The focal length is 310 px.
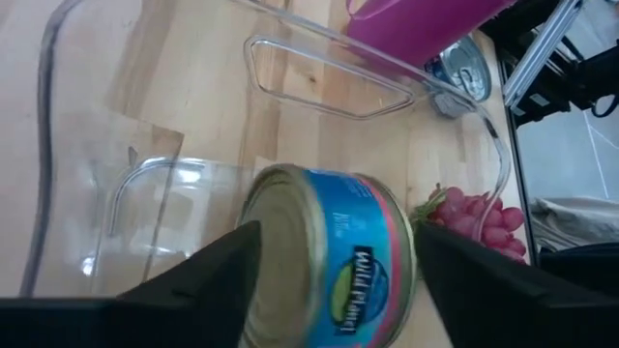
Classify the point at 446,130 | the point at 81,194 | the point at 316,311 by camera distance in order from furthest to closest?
the point at 446,130, the point at 81,194, the point at 316,311

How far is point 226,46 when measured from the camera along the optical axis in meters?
0.21

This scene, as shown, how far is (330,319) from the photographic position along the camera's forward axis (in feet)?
0.32

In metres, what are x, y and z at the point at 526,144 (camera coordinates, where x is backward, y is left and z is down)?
(-2.160, -1.494, -0.227)

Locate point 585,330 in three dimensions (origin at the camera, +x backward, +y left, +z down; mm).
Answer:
(-49, -43, 24)

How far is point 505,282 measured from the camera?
6.5cm

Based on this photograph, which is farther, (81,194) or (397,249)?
(81,194)

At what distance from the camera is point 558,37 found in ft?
1.26

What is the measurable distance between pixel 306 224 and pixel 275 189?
2.6cm

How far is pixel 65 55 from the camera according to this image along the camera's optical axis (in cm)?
15.4

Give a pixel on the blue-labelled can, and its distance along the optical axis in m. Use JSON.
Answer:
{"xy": [333, 260], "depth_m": 0.098}

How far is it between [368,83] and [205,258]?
0.23 meters

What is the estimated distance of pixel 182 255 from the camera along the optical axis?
15.8 cm

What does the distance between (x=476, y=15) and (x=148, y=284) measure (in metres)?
0.24

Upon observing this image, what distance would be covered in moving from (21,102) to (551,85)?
64.7cm

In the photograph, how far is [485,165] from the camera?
0.34m

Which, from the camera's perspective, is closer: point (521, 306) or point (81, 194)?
point (521, 306)

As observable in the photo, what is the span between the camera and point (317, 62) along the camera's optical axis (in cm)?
24.7
